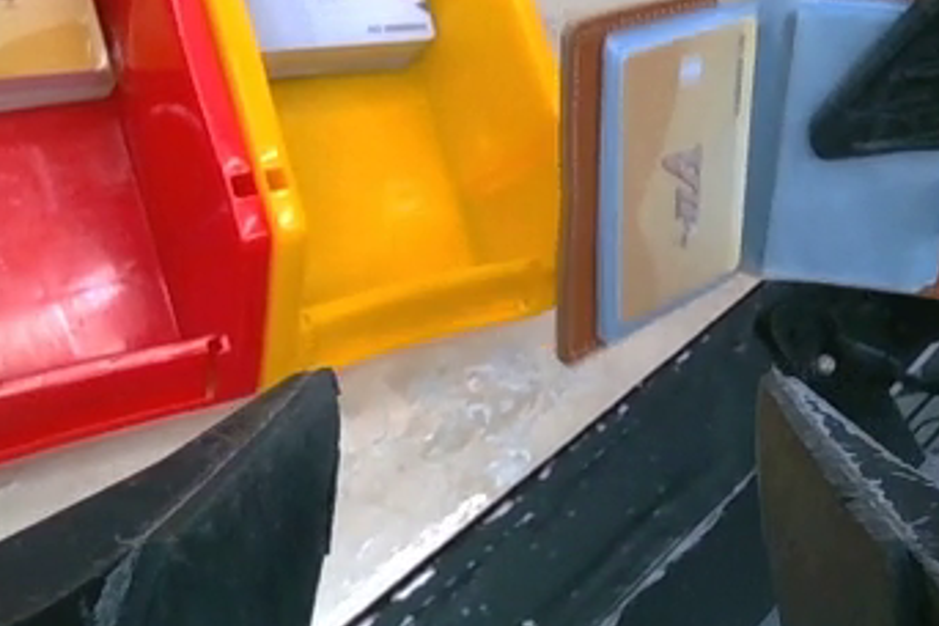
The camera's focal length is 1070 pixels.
To move the card holder at (x=698, y=185) off the picture by the shortest route, should it be slid right or left?
Answer: right
Which vertical rule-of-thirds line is the card holder at (x=698, y=185) nearer to: right or left?
Answer: right
